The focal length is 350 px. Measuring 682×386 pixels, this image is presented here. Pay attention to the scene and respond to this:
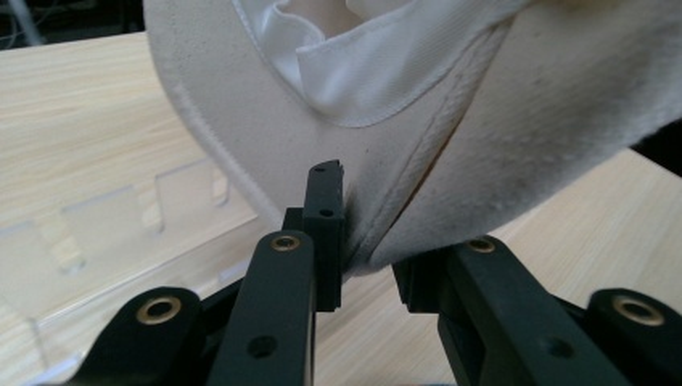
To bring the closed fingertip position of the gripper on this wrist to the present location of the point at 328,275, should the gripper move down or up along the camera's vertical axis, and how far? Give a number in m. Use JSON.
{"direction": "down", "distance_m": 0.018}

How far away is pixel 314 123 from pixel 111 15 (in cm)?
173.1

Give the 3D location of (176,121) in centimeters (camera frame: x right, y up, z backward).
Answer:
(-13.9, 6.0, -29.2)

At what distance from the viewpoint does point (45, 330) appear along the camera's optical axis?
173mm

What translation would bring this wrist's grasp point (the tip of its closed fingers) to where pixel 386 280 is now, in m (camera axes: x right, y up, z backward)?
(0.020, -0.055, -0.116)

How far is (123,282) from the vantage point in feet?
0.637

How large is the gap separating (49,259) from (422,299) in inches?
6.56

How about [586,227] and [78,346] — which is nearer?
[78,346]

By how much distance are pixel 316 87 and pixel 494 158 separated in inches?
3.44

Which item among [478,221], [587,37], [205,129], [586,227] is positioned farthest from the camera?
[586,227]

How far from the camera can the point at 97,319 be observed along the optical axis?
180 millimetres

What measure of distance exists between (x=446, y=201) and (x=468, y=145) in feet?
0.041

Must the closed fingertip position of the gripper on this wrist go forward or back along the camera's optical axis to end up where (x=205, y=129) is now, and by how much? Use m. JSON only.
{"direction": "forward", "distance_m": 0.057}

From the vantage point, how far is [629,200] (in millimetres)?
329

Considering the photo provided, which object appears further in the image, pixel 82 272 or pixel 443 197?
pixel 82 272

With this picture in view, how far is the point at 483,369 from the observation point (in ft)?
0.202

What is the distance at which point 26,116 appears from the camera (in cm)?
26.8

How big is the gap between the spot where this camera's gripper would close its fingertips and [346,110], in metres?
0.032

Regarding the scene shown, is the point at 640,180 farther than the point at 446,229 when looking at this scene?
Yes

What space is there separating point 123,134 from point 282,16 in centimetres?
19.7

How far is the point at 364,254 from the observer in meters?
0.089

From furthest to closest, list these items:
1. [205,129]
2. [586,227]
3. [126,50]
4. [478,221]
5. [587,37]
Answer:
1. [126,50]
2. [586,227]
3. [205,129]
4. [478,221]
5. [587,37]

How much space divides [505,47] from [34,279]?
20.3 cm

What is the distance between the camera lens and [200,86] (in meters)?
0.162

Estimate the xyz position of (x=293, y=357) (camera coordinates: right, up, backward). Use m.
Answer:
(-0.007, -0.023, -0.048)

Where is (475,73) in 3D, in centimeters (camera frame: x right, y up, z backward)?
(2.5, 2.2, -6.4)

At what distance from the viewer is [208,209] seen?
20.4 centimetres
